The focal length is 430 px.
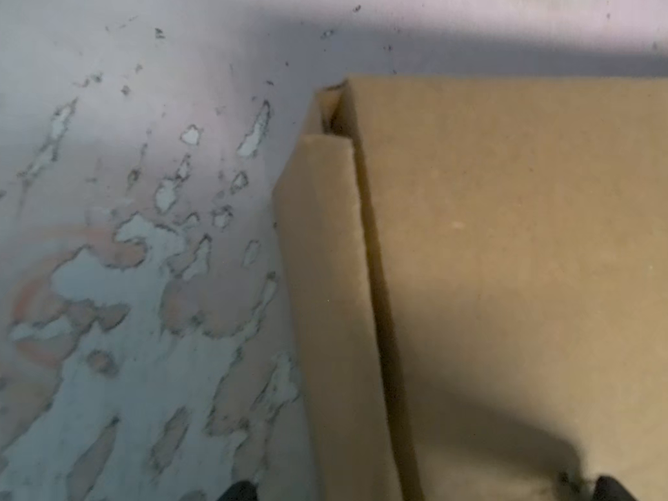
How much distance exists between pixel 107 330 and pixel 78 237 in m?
0.021

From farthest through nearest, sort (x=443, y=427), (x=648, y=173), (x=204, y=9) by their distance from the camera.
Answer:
1. (x=204, y=9)
2. (x=648, y=173)
3. (x=443, y=427)

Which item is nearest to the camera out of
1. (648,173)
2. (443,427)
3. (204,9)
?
(443,427)

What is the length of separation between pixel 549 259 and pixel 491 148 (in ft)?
0.089

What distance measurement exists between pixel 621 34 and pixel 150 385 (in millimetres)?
216

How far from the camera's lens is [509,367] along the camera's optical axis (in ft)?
0.284

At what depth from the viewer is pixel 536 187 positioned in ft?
0.305

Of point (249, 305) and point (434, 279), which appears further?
point (249, 305)

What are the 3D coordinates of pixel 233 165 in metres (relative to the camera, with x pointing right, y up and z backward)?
(-0.025, 0.021, -0.124)

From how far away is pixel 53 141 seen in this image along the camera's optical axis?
4.52 inches

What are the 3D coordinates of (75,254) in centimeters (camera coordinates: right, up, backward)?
(-5.7, -0.1, -11.4)

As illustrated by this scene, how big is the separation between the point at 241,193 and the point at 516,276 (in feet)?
0.247

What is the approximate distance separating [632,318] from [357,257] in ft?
0.239

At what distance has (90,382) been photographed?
11.3 centimetres

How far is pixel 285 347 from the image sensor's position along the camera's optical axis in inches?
4.90

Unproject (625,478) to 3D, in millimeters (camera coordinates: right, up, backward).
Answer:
(69, -51, -92)

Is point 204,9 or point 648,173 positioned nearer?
point 648,173

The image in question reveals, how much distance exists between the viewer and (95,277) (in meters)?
0.115

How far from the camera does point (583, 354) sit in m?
0.092

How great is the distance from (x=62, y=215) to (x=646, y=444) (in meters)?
0.149

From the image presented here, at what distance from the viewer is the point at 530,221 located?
3.61 inches

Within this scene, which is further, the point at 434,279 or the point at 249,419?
the point at 249,419

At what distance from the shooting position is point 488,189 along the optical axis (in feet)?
0.294
